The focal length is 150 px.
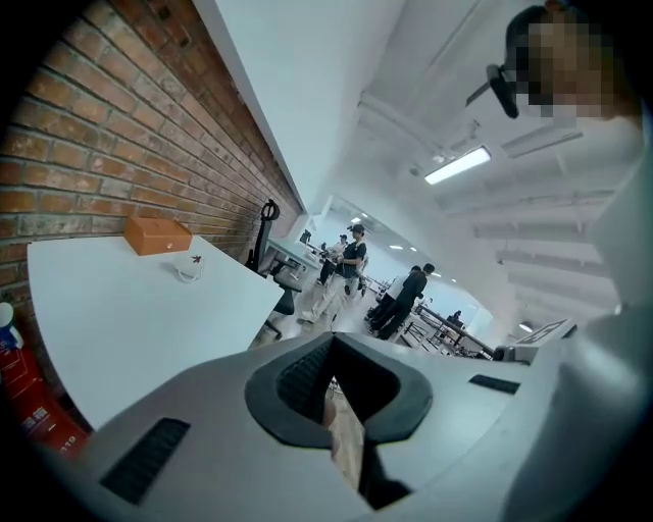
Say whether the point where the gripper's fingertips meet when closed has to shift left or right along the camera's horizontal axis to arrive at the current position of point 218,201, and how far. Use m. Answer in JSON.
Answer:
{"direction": "left", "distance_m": 0.657}

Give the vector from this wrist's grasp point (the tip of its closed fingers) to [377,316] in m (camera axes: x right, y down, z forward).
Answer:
(1.056, 1.221, 3.107)

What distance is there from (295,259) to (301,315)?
32.78 inches

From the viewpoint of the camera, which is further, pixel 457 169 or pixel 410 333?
pixel 410 333

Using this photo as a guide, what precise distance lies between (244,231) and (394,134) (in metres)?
2.512

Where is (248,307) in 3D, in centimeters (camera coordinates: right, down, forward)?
(-28.2, 16.9, 49.0)

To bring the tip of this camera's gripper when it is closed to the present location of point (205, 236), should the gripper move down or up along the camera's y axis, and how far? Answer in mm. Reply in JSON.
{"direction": "up", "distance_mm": 199}

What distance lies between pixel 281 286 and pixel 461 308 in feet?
20.670

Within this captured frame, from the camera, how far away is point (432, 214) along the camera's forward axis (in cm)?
317.2

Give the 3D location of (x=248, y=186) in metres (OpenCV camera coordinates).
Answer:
(-0.575, -0.525, 0.966)

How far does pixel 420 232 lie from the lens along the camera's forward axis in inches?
130.21

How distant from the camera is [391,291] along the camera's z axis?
303.3 cm

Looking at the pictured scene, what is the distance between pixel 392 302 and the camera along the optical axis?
3094 mm

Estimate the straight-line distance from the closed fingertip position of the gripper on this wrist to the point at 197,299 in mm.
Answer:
472

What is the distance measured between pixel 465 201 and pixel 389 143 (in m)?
1.929

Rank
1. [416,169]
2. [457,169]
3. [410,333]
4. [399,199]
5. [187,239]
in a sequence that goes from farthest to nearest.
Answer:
[410,333] → [399,199] → [416,169] → [457,169] → [187,239]

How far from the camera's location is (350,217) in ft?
14.124

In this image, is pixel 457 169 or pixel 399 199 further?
pixel 399 199

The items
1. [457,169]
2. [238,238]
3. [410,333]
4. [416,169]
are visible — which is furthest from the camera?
[410,333]

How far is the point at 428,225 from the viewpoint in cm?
325.2

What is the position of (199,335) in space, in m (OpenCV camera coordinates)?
(-0.299, 0.178, 0.272)

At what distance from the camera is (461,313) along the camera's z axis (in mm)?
4432

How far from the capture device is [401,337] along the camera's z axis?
11.066 feet

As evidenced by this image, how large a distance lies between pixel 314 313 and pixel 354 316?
1283 millimetres

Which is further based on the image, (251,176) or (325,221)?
(325,221)

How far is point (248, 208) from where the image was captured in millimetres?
1144

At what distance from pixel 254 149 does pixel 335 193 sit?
103.53 inches
